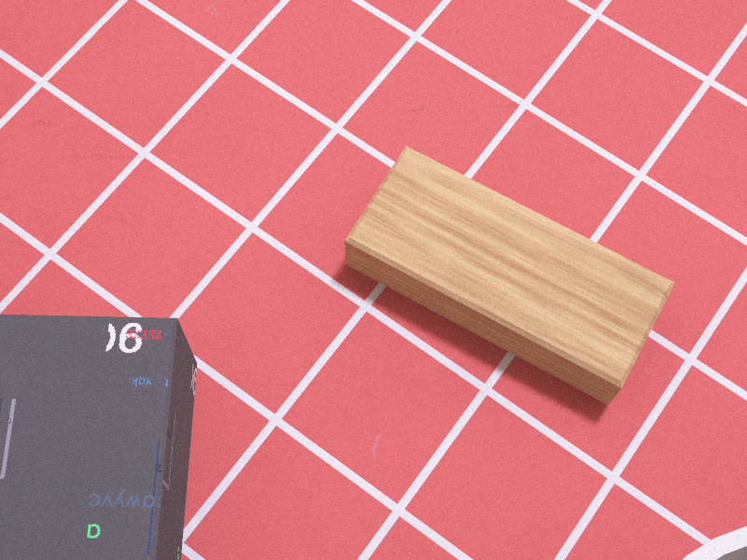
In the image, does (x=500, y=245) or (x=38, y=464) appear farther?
(x=500, y=245)

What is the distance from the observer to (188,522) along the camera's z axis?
288mm

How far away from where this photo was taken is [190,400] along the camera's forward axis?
0.293m

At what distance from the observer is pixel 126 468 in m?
0.255

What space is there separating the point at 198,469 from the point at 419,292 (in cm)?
7.6

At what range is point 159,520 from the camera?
0.252 meters

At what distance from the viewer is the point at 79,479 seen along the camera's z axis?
0.835ft

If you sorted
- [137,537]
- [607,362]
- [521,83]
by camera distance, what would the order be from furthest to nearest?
[521,83], [607,362], [137,537]

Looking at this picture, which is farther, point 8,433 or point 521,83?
point 521,83

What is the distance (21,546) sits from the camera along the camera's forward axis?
248 mm

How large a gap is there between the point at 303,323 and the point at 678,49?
0.147m

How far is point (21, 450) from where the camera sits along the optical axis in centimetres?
25.7

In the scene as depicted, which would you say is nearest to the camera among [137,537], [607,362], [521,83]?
[137,537]

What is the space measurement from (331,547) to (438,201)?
97mm

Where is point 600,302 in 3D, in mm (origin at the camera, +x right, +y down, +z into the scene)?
(60, 6, 293)

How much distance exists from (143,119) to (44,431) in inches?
4.42

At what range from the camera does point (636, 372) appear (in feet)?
1.001

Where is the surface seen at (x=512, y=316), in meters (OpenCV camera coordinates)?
(0.036, 0.010, 0.291)

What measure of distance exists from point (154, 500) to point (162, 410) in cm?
2.1

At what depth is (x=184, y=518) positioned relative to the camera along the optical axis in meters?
0.288

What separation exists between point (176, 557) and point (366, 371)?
0.070 meters

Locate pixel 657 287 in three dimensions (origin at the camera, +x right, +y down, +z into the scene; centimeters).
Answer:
(7.6, 0.2, 29.5)
